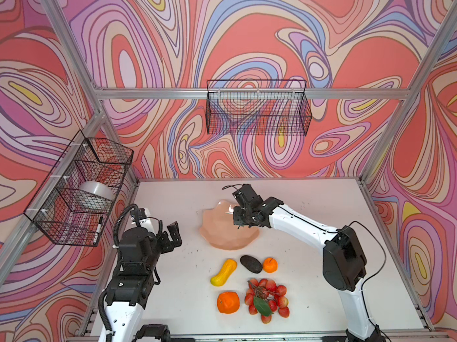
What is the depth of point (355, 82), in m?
0.931
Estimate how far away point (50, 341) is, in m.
0.701
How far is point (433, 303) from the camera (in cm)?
84.0
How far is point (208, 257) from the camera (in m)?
0.954
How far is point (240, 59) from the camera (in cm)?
86.5
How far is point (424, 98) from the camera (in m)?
0.880
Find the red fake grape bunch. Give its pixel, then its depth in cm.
(263, 297), 81.6 cm
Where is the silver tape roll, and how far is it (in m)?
(102, 189), 0.756 m
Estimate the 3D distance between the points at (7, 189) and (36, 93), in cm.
28.6
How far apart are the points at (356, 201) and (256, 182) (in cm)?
49.8
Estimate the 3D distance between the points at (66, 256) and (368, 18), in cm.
124.7
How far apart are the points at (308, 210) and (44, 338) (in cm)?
104.5
